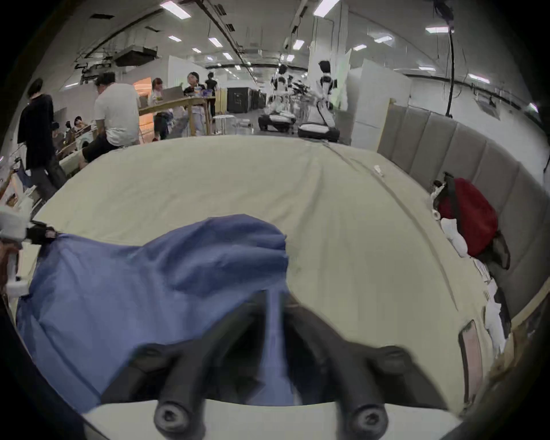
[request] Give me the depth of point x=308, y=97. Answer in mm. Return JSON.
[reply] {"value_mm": 2541}
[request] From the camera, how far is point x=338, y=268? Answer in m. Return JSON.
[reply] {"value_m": 0.212}
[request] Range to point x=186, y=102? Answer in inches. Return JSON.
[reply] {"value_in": 47.1}
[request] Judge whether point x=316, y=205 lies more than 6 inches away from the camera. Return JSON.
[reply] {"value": true}
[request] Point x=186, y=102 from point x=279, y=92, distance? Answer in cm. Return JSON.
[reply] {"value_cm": 219.8}
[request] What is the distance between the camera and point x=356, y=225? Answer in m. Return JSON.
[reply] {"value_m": 0.285}
